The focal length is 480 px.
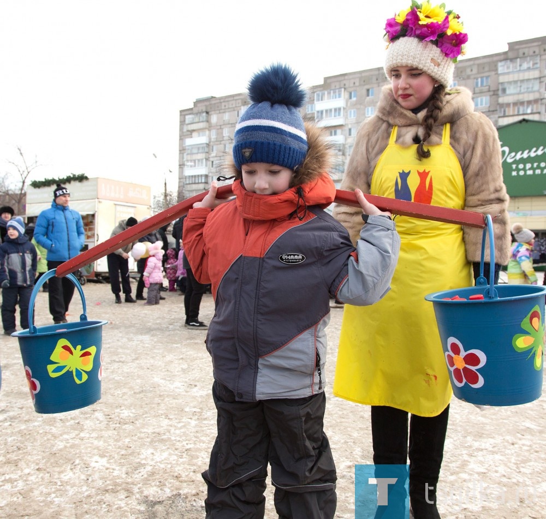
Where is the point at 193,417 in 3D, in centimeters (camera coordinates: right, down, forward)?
(-52, 104, 319)

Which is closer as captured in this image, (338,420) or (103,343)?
(338,420)

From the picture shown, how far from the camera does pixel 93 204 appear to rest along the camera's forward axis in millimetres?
15086

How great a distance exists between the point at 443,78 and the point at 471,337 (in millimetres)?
1122

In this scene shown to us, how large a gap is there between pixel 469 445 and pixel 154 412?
201cm

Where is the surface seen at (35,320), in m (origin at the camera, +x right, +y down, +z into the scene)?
(-3.74, 0.96, 7.61)

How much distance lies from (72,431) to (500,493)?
7.82ft

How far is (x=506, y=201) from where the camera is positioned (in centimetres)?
195

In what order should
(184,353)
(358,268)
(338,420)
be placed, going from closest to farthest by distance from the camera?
1. (358,268)
2. (338,420)
3. (184,353)

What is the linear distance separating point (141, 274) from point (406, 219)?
9442 mm

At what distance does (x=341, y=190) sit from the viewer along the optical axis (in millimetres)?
1837

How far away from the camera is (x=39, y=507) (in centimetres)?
211

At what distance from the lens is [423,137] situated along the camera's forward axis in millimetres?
1993

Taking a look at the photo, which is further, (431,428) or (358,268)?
(431,428)

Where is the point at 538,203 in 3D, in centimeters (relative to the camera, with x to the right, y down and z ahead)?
(1224, -257, 2234)

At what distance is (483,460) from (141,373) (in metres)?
2.87

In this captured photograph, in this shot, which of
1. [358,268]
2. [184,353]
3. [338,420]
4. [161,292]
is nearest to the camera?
[358,268]

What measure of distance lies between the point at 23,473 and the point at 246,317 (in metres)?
1.64

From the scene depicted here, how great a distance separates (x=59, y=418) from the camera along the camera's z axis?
10.3 ft

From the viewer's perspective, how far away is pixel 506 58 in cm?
4512

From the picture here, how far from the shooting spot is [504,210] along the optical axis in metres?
1.96

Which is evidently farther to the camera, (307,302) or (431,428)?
(431,428)

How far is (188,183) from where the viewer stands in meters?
60.2
